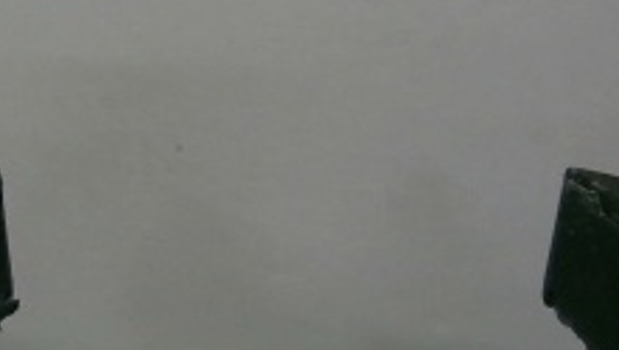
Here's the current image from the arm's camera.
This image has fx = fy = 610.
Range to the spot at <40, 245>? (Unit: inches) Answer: 5.1
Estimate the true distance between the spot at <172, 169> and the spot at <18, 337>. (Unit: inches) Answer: 2.0
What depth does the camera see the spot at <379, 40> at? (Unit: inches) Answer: 7.0
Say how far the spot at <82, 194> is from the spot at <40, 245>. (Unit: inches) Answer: 0.6
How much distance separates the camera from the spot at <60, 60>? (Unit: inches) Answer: 6.2
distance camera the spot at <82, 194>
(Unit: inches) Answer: 5.5
